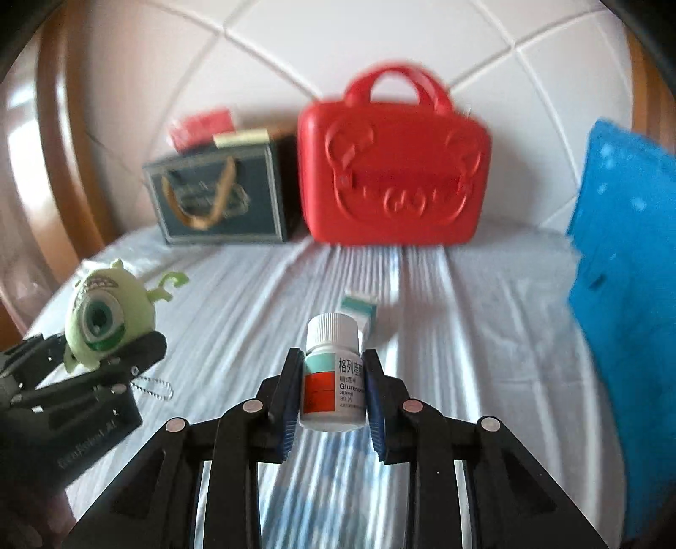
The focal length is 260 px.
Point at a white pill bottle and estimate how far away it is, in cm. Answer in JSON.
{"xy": [334, 390], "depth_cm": 9.2}
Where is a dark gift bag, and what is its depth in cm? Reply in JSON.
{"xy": [233, 191], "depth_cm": 38.5}
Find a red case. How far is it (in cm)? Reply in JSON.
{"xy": [388, 172], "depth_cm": 33.1}
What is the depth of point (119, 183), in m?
0.51
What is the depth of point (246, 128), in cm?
44.8
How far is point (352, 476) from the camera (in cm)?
17.7
